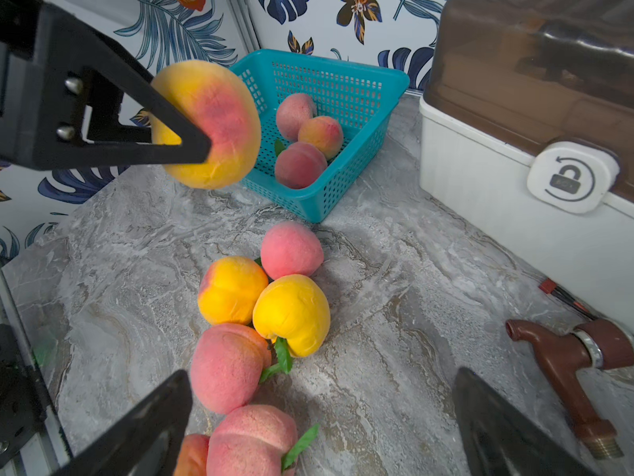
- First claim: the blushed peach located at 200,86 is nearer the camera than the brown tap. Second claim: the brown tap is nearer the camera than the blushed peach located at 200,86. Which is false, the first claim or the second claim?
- the second claim
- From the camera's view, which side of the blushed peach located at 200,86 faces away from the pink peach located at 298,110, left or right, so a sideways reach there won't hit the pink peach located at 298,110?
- left
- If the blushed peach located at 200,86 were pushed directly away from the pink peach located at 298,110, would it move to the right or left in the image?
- left
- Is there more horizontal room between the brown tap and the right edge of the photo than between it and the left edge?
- no
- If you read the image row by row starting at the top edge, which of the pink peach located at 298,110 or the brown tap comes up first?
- the pink peach
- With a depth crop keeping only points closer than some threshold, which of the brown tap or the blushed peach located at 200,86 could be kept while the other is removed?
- the blushed peach
